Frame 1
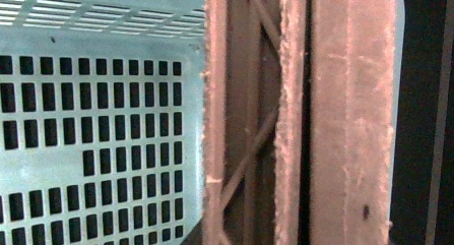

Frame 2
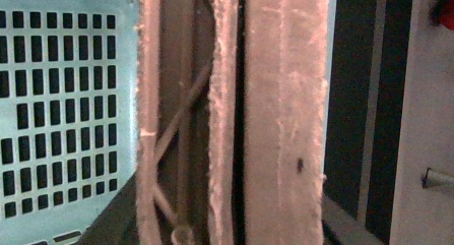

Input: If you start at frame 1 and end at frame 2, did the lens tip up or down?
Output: Down.
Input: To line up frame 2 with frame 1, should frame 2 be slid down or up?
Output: Down.
